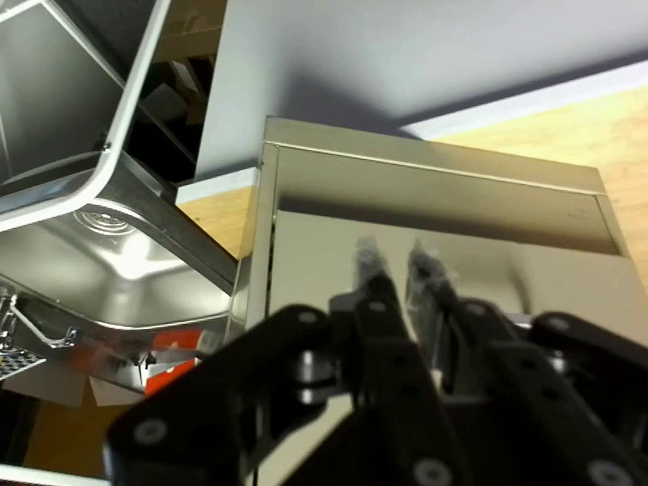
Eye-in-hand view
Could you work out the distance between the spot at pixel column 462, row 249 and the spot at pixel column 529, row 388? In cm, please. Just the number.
36.1
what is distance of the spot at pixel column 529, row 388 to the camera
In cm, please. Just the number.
9.2
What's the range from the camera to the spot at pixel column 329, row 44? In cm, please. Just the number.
68.3
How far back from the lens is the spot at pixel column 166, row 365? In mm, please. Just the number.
1266
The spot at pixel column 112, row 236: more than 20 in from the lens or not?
Yes
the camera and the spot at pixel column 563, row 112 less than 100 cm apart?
Yes
